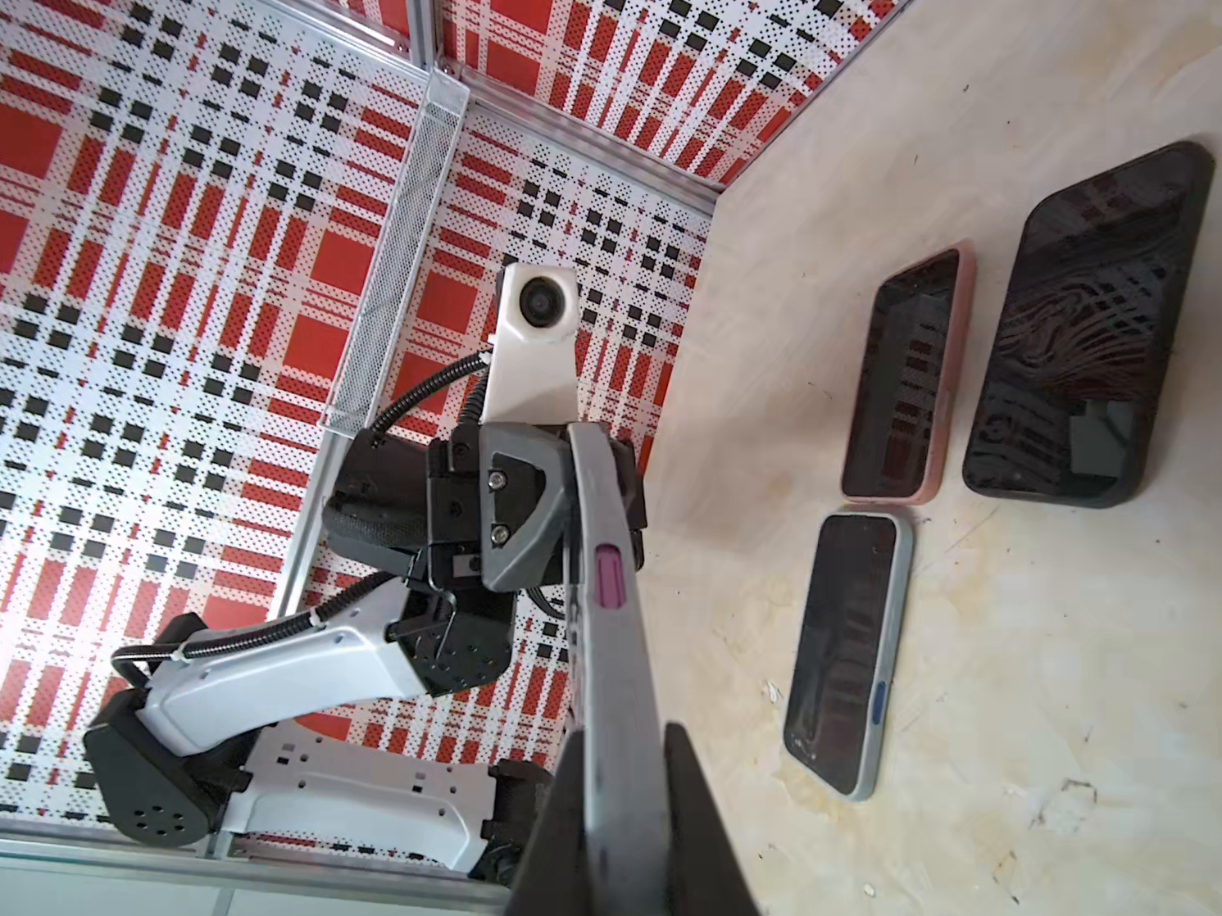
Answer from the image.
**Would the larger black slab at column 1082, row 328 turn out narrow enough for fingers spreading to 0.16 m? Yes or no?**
Yes

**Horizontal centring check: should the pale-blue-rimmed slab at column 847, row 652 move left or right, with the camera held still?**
left

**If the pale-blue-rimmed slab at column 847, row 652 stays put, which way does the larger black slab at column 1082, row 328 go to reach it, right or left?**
left

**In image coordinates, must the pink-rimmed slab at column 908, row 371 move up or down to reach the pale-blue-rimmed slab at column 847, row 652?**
down

